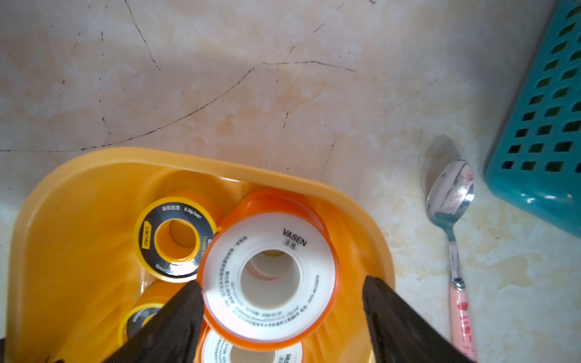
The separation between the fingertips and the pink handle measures 18.1 centimeters.
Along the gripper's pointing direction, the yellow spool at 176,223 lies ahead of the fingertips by 4.9 centimeters.
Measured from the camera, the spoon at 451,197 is 14.2 centimeters away.
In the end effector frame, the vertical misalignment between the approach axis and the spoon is 1.2 centimeters up.
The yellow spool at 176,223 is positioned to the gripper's left.
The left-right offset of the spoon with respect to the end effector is 11.5 centimeters right.
